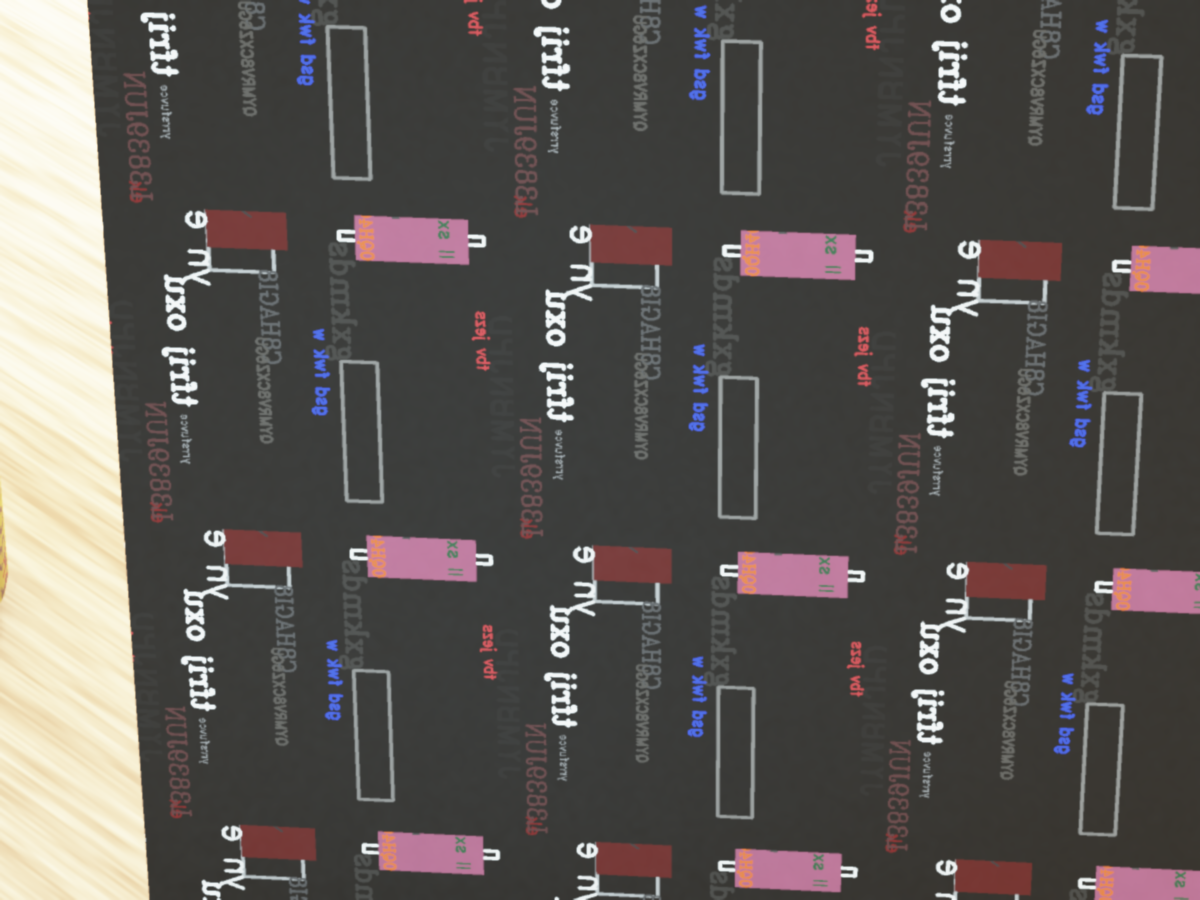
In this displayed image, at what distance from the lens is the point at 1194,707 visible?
75.6 centimetres

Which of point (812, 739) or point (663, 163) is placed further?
point (812, 739)

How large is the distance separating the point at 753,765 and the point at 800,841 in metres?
0.015

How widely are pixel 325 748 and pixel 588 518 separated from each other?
2.31 inches

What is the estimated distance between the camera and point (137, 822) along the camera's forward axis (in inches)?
36.20

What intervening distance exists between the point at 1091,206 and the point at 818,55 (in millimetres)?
44

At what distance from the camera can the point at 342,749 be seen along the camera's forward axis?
0.774 metres

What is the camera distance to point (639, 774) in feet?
2.532

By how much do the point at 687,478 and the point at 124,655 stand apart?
244 millimetres

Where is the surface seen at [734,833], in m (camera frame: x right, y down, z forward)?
(0.020, 0.057, 0.776)

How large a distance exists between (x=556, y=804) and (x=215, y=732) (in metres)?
0.052

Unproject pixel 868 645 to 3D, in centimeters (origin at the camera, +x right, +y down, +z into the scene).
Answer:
(3.9, 2.8, 75.5)

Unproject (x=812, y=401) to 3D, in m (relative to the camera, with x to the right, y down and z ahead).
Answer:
(0.030, -0.007, 0.733)

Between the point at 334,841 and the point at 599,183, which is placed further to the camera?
the point at 334,841

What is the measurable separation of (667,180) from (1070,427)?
0.068 m

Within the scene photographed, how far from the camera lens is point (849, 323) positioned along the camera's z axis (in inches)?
28.55

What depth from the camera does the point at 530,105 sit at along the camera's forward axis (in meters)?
0.711

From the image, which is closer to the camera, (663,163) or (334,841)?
(663,163)

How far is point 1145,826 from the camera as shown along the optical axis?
76.9 centimetres

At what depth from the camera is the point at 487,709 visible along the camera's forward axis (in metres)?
0.767

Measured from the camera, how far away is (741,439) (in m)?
0.737
